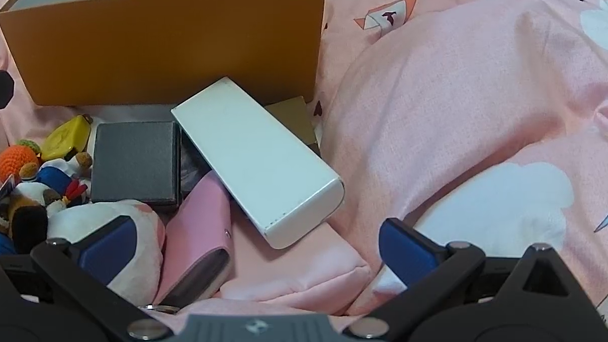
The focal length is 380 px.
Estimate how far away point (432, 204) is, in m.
0.22
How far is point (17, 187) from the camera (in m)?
0.23
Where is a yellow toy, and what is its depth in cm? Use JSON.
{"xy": [67, 137], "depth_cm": 33.4}
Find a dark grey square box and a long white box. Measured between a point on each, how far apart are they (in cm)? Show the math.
Dark grey square box: at (138, 164), depth: about 30.0 cm
Long white box: at (261, 159), depth: about 25.9 cm
Difference in the image plane: about 10.2 cm
Depth difference = 30.0 - 25.9 = 4.1 cm
Distance = sqrt(difference in the image plane^2 + depth difference^2) = sqrt(10.2^2 + 4.1^2) = 11.0 cm
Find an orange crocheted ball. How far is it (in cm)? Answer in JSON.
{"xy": [17, 159], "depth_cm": 28.7}
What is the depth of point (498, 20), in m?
0.27
